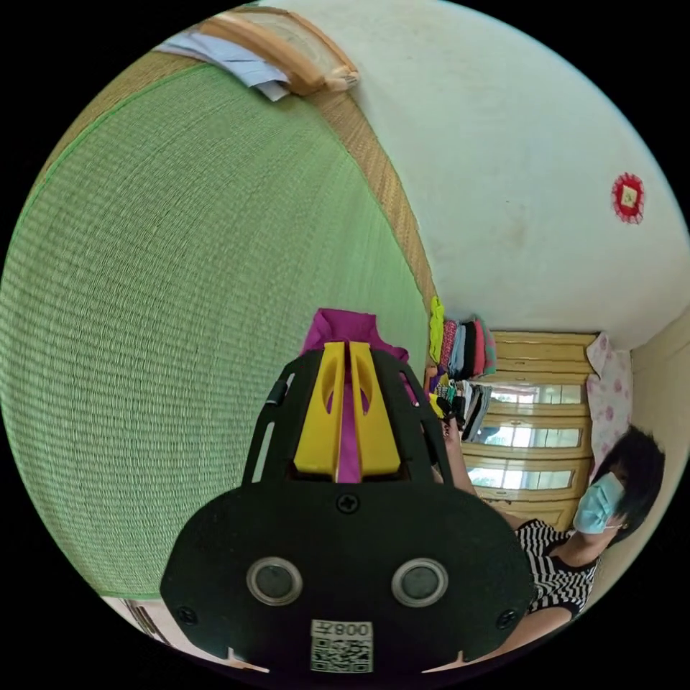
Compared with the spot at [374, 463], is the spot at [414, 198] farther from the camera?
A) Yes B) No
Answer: A
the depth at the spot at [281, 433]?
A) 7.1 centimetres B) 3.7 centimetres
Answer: A
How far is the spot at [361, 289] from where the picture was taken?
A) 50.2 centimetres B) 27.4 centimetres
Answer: A
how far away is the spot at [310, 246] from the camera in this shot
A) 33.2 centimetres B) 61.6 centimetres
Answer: A
